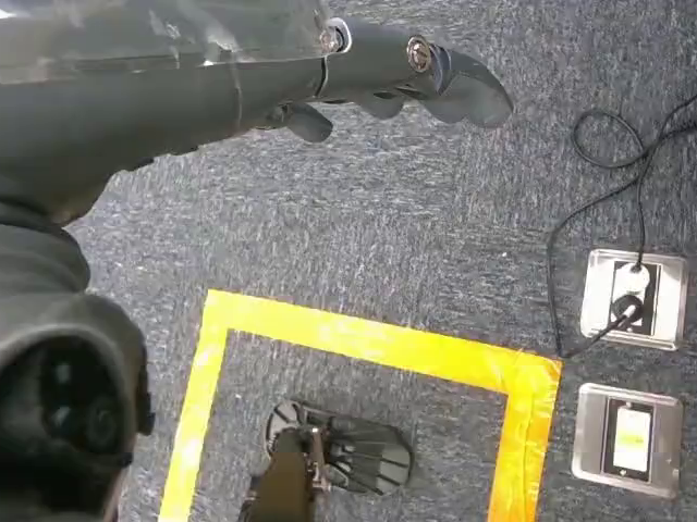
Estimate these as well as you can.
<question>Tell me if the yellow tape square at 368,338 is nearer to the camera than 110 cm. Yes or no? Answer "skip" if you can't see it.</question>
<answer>Yes</answer>
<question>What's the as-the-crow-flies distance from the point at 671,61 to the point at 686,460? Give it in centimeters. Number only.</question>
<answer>50.6</answer>
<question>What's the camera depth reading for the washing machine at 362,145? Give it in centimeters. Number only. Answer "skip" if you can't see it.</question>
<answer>skip</answer>
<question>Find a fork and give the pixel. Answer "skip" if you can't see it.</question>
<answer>skip</answer>
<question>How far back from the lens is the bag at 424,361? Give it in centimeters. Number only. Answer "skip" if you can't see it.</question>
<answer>skip</answer>
